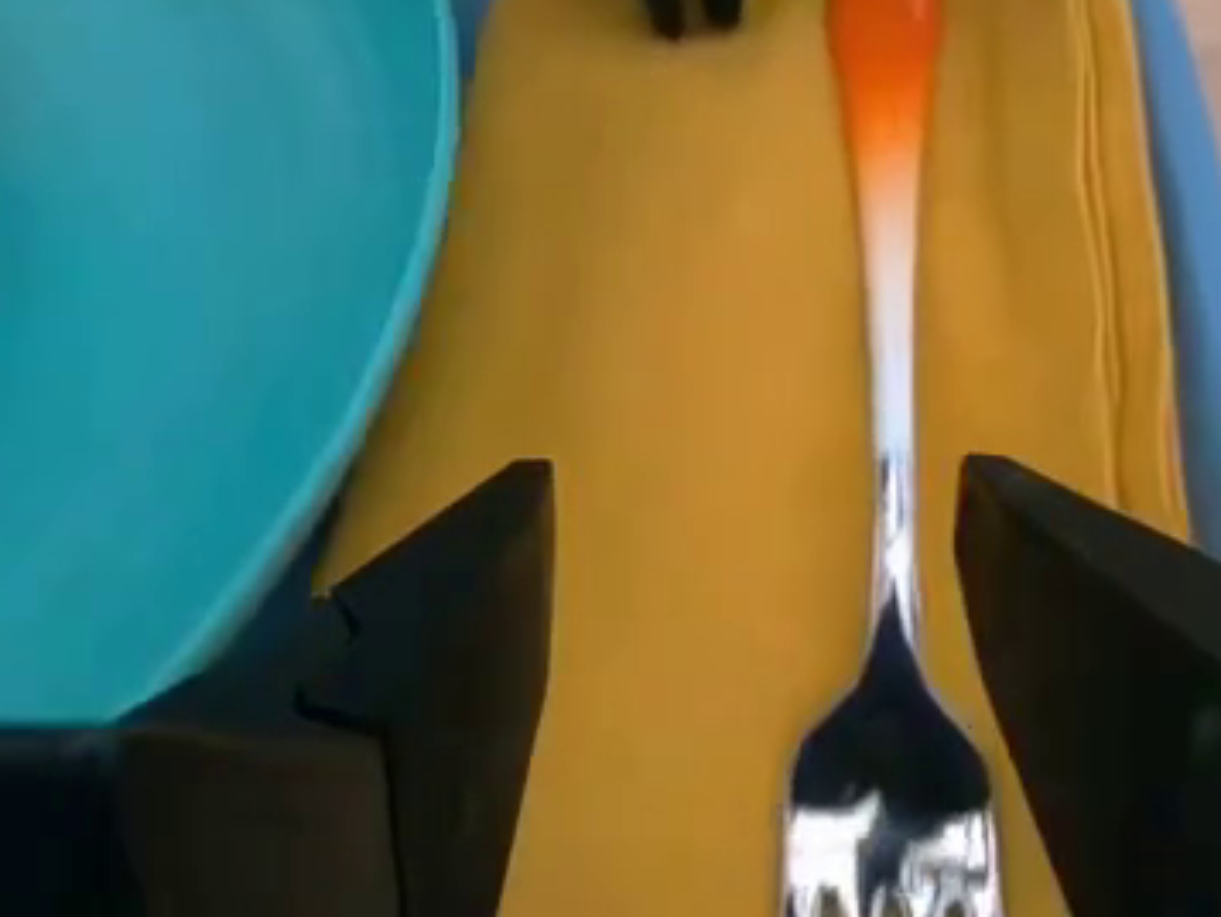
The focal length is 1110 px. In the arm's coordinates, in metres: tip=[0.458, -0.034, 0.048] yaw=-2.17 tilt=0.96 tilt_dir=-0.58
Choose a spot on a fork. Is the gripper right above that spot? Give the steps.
Fork: pixel (887, 822)
Spot straight below the gripper: (733, 637)
Gap right in the picture ≈ 0.017 m
Gap up in the picture ≈ -0.023 m
Picture right, in the arm's axes = (cos(yaw), sin(yaw)) = (cos(-2.17), sin(-2.17)) = (-0.564, -0.826)
Picture up, in the arm's axes = (-sin(yaw), cos(yaw)) = (0.826, -0.564)
Move = gap right * picture right + gap up * picture up = 0.017 * (-0.564, -0.826) + (-0.023) * (0.826, -0.564) = (-0.029, -0.001) m
Target = tip + move = (0.458, -0.034) + (-0.029, -0.001) = (0.429, -0.035) m
Length of the move = sqrt((-0.029)^2 + (-0.001)^2) = 0.029 m
Lined up (within 0.02 m)? 0.029 >= 0.02, so no
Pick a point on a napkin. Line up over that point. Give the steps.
Napkin: pixel (644, 340)
Spot straight below the gripper: (733, 637)
Gap right in the picture ≈ -0.012 m
Gap up in the picture ≈ 0.045 m
Picture right, in the arm's axes = (cos(yaw), sin(yaw)) = (cos(-2.17), sin(-2.17)) = (-0.564, -0.826)
Picture up, in the arm's axes = (-sin(yaw), cos(yaw)) = (0.826, -0.564)
Move = gap right * picture right + gap up * picture up = -0.012 * (-0.564, -0.826) + 0.045 * (0.826, -0.564) = (0.044, -0.015) m
Target = tip + move = (0.458, -0.034) + (0.044, -0.015) = (0.502, -0.049) m
Length of the move = sqrt(0.044^2 + (-0.015)^2) = 0.046 m
Already lined up (within 0.02 m)? 0.046 >= 0.02, so no
